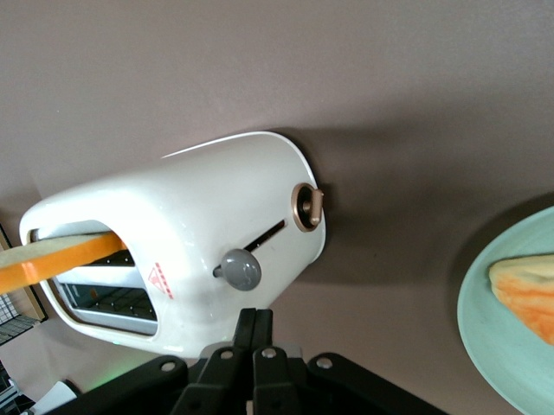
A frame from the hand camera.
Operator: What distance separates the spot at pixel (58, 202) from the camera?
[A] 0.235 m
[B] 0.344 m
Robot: A
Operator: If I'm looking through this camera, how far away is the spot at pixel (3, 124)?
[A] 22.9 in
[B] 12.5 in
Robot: A
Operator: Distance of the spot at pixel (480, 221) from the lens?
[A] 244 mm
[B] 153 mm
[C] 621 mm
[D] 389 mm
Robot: A
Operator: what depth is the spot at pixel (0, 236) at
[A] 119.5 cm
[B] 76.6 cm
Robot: B
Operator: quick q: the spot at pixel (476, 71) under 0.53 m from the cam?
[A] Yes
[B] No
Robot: A
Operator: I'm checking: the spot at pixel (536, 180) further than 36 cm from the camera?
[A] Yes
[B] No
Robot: B
